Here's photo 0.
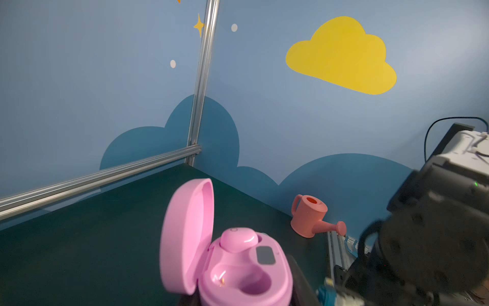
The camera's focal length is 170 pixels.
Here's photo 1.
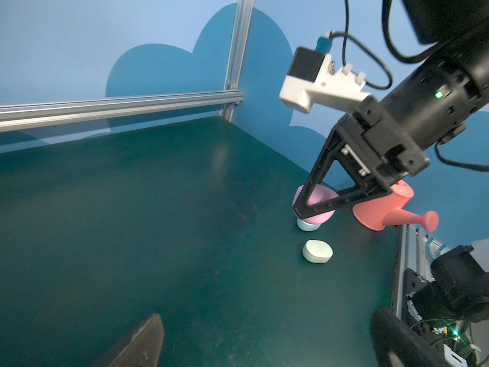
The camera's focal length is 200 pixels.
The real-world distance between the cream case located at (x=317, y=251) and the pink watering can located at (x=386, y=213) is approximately 23cm.
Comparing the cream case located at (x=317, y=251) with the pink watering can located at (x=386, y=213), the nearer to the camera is the cream case.
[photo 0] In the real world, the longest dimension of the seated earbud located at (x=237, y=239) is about 2cm.
